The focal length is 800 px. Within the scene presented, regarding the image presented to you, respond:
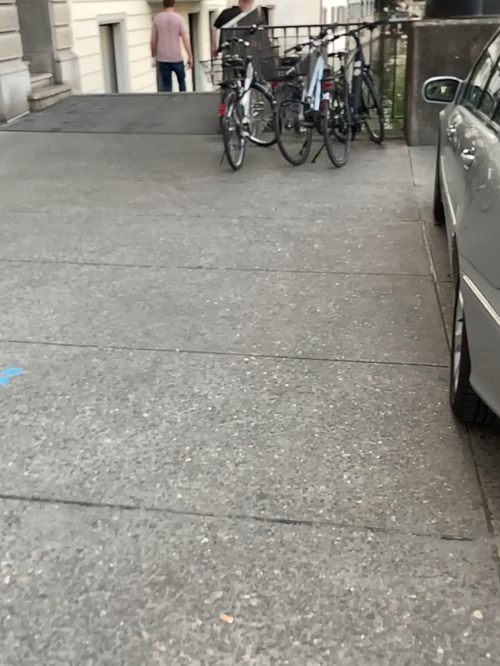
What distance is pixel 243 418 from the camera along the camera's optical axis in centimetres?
289

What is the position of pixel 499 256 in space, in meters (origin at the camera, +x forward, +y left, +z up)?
(2.14, -0.66, 0.20)

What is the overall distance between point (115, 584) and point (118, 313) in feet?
6.29

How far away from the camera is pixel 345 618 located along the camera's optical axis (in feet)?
6.50

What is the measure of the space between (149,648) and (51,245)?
3309 millimetres

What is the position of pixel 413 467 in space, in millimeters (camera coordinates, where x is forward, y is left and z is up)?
(2597, -521, -430)

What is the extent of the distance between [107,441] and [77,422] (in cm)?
18

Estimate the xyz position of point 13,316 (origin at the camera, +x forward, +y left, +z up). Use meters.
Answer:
(3.78, 1.13, 0.08)

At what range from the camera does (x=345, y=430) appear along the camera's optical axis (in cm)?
282

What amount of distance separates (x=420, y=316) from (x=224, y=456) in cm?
151

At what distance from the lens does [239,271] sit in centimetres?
436

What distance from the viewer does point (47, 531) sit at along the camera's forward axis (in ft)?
7.51

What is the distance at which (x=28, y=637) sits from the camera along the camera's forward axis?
192 centimetres

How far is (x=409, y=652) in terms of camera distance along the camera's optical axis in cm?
188

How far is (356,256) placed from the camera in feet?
15.1

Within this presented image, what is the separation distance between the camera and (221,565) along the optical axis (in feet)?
7.08

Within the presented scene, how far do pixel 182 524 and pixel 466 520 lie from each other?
81cm
